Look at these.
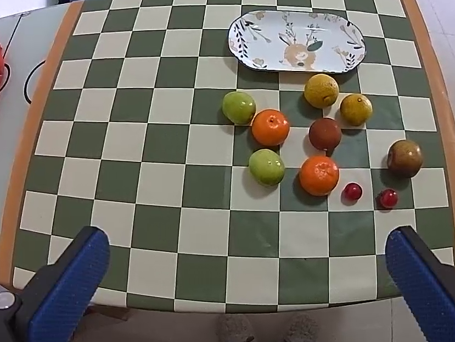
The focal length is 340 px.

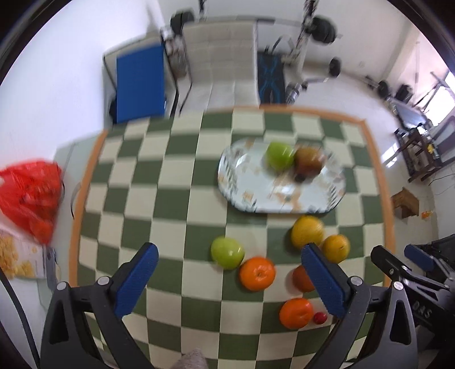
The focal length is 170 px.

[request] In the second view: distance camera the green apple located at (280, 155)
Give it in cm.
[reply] 31.7 cm.
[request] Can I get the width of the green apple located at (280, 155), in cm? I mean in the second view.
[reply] 5.6 cm.
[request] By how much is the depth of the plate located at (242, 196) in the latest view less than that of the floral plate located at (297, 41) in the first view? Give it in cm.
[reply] 32.2 cm.
